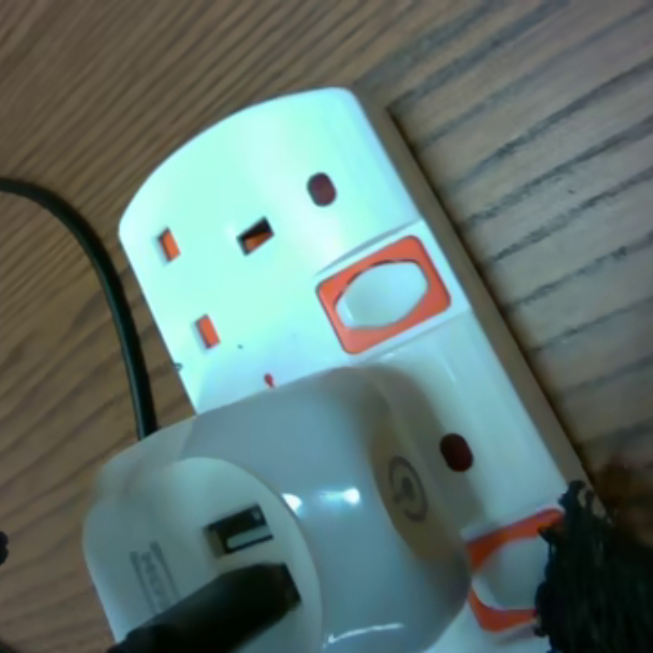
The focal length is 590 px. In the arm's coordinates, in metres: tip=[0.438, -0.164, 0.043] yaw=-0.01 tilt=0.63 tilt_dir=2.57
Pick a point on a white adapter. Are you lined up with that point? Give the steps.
White adapter: at (294, 517)
Going straight down, the gripper lands at: (269, 540)
Error right in the image ≈ 0.009 m
Error up in the image ≈ 0.009 m
Image right, in the arm's axes = (cos(yaw), sin(yaw)) = (cos(-0.01), sin(-0.01)) = (1.000, -0.010)
Image up, in the arm's axes = (-sin(yaw), cos(yaw)) = (0.010, 1.000)
Move = error right × image right + error up × image up = 0.009 × (1.000, -0.010) + 0.009 × (0.010, 1.000) = (0.009, 0.009) m
New position = tip + move = (0.438, -0.164) + (0.009, 0.009) = (0.447, -0.155) m
Length of the move = √(0.009² + 0.009²) = 0.013 m
Lined up (within 0.02 m)? 0.013 < 0.02, so yes
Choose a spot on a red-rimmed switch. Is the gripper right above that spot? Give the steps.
Red-rimmed switch: at (380, 303)
Going straight down, the gripper lands at: (269, 540)
Error right in the image ≈ 0.007 m
Error up in the image ≈ 0.037 m
Image right, in the arm's axes = (cos(yaw), sin(yaw)) = (cos(-0.01), sin(-0.01)) = (1.000, -0.010)
Image up, in the arm's axes = (-sin(yaw), cos(yaw)) = (0.010, 1.000)
Move = error right × image right + error up × image up = 0.007 × (1.000, -0.010) + 0.037 × (0.010, 1.000) = (0.007, 0.037) m
New position = tip + move = (0.438, -0.164) + (0.007, 0.037) = (0.445, -0.127) m
Length of the move = √(0.007² + 0.037²) = 0.038 m
Lined up (within 0.02 m)? 0.038 ≥ 0.02, so no
